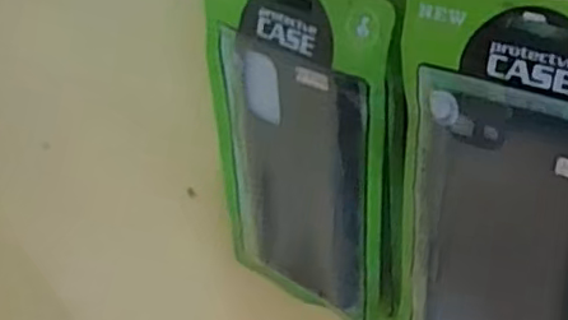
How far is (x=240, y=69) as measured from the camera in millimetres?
382

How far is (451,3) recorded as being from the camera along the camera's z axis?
28.7 centimetres

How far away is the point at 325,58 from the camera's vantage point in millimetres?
332

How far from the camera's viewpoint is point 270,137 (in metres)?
0.39

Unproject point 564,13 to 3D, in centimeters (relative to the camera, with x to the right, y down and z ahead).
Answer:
(10.6, -5.5, 25.8)

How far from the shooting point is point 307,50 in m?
0.34

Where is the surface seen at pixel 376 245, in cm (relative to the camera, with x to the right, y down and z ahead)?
(4.9, 4.5, 38.4)

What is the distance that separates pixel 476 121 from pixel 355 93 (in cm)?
6.3

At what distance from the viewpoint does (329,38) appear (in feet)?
1.07

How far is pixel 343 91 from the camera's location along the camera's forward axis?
33.4 cm

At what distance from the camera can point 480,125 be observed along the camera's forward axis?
0.959 feet

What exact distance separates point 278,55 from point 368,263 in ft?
0.40

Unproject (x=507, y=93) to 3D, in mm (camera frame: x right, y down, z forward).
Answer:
(89, -26, 279)

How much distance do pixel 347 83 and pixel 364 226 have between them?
0.09 metres

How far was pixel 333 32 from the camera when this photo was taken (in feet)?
1.06
